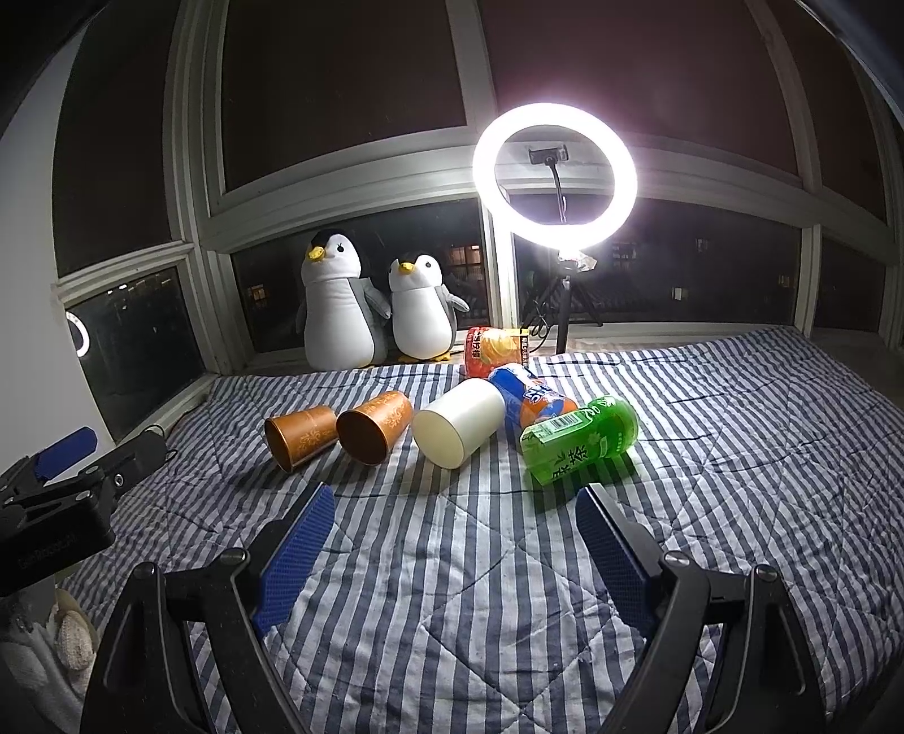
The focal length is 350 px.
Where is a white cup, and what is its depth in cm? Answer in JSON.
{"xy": [450, 429], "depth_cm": 34.9}
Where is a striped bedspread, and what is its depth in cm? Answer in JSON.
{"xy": [453, 602], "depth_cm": 23.2}
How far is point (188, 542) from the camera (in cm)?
28.4
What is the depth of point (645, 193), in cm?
53.8
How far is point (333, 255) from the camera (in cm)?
58.6
